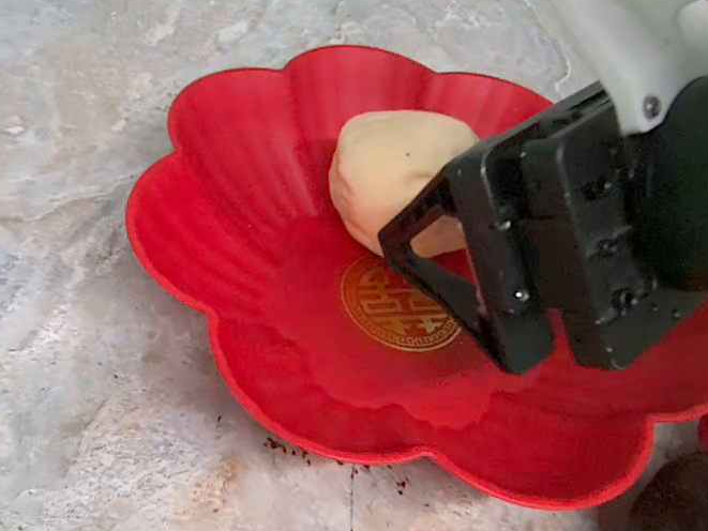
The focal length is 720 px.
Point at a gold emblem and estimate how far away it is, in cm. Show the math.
Position in the image: (389, 307)
Endpoints: (343, 273), (439, 348)
Span in the image = sqrt((439 - 343)^2 + (348 - 273)^2) = 122 px
Real span: about 5.6 cm
Distance = focal length * real span / span in the image = 720 * 5.6 / 122 = 33.0 cm
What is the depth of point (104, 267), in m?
0.328
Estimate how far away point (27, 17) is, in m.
0.456
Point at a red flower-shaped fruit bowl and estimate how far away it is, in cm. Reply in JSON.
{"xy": [346, 361], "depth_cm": 31.2}
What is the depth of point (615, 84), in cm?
19.5
